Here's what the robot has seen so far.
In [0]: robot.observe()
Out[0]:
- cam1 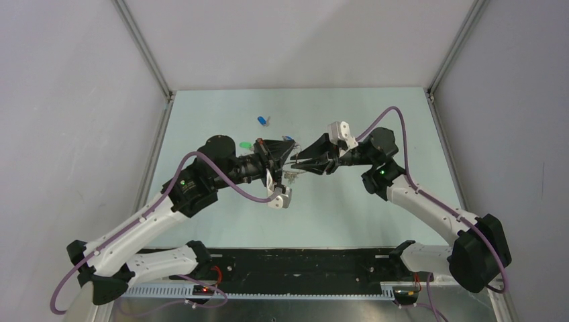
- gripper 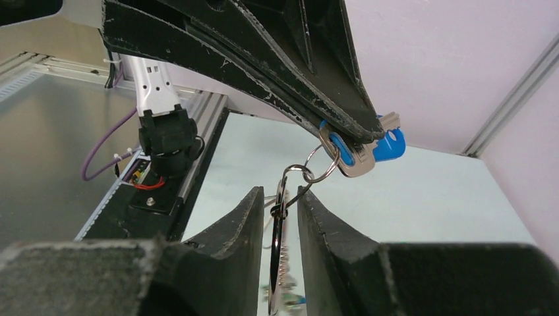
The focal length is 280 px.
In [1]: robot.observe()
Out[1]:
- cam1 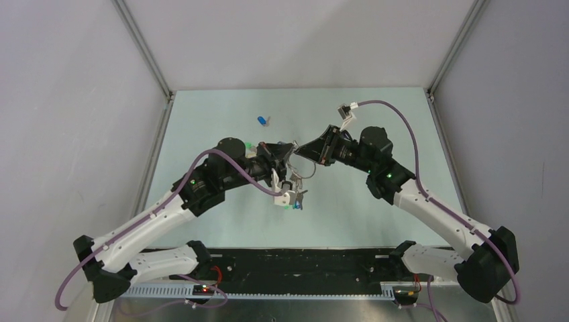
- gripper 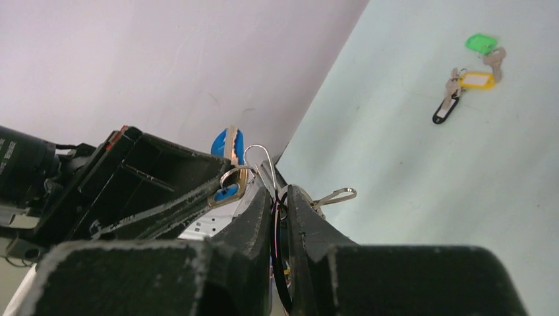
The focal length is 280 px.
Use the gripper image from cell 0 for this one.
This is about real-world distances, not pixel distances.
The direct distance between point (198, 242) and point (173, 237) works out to 43.8 centimeters.
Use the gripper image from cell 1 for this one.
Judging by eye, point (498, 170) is 33.6 centimeters from the camera.
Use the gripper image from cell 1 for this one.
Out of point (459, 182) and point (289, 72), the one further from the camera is point (289, 72).
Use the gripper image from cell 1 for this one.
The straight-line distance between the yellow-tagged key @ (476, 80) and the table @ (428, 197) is 17.4 centimeters.
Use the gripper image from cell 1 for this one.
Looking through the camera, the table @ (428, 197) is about 39.7 centimeters away.
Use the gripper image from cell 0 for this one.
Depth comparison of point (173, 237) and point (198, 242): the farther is point (173, 237).
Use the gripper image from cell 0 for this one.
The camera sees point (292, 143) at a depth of 69.0 centimeters.
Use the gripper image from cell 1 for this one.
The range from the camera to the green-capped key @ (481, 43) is 39.7 centimeters.
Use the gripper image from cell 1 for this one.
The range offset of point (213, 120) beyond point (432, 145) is 32.5 centimeters.
